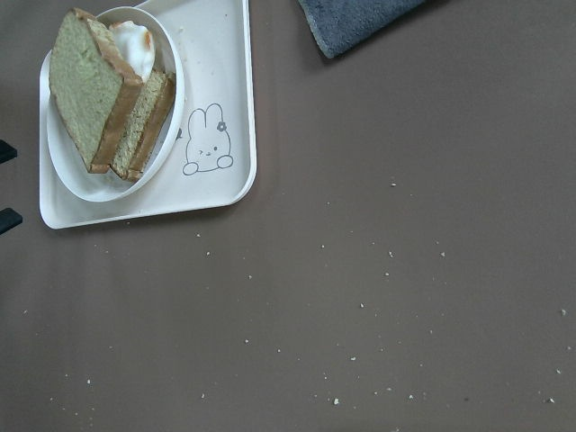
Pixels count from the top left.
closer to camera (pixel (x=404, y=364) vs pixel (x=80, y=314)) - Pixel (x=404, y=364)
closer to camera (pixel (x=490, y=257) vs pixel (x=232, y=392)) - Pixel (x=490, y=257)
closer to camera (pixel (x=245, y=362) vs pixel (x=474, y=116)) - Pixel (x=474, y=116)
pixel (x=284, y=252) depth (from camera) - 35 centimeters
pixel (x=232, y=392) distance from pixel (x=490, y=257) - 24 centimeters
